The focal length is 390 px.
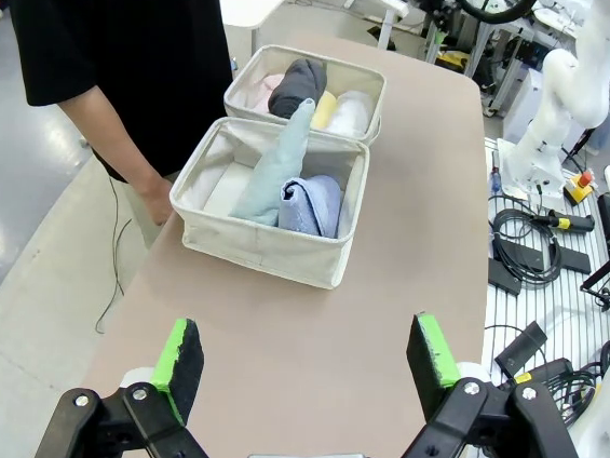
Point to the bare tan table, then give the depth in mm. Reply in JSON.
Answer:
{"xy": [383, 314], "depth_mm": 622}

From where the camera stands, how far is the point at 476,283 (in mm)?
673

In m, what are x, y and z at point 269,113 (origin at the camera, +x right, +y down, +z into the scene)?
(-0.067, -0.219, 0.722)

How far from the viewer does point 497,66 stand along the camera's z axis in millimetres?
2369

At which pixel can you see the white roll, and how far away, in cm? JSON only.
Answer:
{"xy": [350, 112], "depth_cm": 74.4}

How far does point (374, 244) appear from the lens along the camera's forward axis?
696 millimetres

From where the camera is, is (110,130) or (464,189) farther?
(464,189)

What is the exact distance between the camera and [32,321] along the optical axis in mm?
1353

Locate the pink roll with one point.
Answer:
[266, 91]

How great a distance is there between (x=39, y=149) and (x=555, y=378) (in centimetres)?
254.3

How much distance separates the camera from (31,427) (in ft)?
3.626

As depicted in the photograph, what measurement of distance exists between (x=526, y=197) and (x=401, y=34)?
2.343m

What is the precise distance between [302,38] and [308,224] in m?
0.764

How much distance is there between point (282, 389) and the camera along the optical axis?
54.0 cm

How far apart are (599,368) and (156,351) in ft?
3.202

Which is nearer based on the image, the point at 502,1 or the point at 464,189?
the point at 464,189

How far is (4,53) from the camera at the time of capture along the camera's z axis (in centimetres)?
243.6

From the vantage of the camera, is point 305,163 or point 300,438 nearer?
point 300,438

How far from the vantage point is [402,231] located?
71.9 centimetres

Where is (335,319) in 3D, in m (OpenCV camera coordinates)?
(0.048, 0.143, 0.612)
